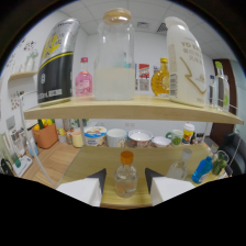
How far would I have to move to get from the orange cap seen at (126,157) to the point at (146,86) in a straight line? 185.2 cm
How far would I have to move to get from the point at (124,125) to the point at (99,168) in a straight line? 181.5 cm
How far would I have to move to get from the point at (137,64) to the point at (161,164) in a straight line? 188.1 cm
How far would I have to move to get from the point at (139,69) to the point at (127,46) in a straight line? 186.9 cm
